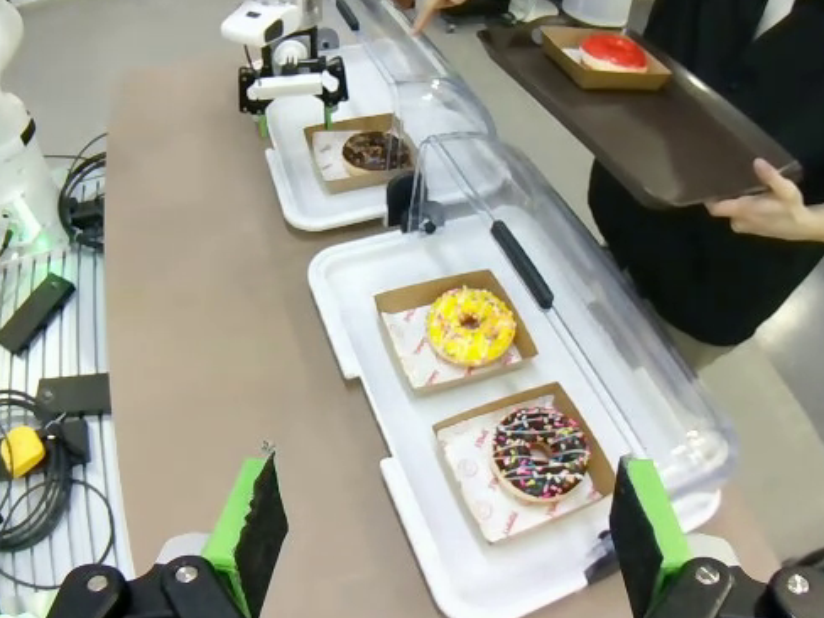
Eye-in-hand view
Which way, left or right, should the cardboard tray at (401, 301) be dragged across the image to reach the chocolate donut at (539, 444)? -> right
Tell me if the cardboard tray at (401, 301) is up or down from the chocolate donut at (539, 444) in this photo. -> up
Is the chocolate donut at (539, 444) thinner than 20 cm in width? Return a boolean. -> true
